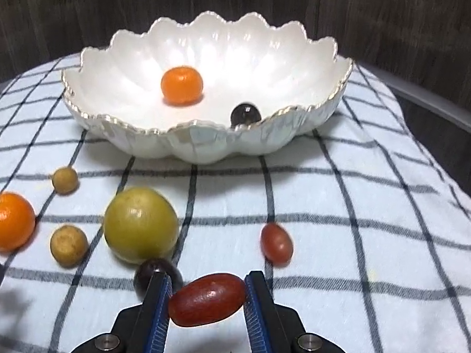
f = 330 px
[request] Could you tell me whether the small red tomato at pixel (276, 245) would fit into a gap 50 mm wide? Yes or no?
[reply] Yes
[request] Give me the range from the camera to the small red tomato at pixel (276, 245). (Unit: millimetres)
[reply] 197
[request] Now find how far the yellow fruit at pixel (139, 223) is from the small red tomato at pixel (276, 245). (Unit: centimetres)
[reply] 8.5
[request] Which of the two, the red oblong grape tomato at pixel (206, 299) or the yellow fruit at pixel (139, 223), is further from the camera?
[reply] yellow fruit
